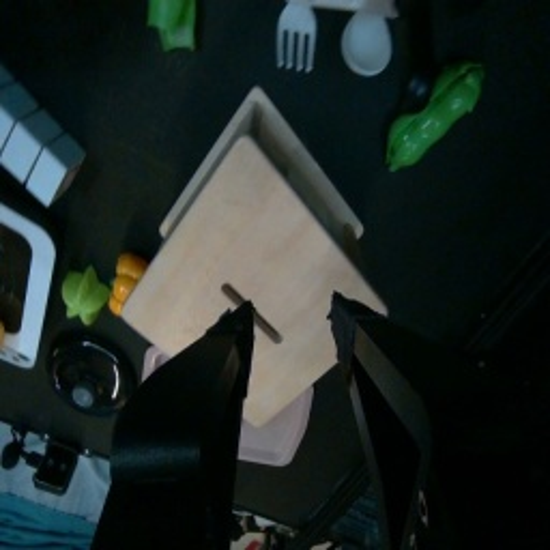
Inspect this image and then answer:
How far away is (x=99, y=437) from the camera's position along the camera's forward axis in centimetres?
51.2

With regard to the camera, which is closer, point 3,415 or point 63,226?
point 63,226

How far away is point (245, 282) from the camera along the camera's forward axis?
0.831 ft

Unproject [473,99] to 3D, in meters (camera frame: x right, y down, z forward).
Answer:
(0.158, -0.104, 0.268)

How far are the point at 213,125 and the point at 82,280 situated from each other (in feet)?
0.646

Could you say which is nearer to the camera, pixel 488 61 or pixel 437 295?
pixel 488 61

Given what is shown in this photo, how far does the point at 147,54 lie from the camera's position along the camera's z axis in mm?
280

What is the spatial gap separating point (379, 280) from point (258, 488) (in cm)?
36.0

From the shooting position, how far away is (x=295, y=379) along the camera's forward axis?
0.298 meters

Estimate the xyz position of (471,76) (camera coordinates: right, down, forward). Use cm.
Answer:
(15.3, -11.6, 26.3)

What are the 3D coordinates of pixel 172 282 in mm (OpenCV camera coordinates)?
(-78, 5, 254)

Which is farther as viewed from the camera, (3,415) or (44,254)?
(3,415)

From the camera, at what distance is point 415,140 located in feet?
0.940

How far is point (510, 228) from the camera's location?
349 mm

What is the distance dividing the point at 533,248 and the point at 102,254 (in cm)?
46.8

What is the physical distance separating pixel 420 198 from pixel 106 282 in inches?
13.63

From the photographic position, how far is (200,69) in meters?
0.285

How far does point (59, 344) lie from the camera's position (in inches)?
16.30

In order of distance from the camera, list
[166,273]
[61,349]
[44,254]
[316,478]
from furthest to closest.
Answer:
[316,478], [61,349], [44,254], [166,273]

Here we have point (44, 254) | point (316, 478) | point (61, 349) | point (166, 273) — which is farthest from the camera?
point (316, 478)

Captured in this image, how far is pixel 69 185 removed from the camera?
332 mm
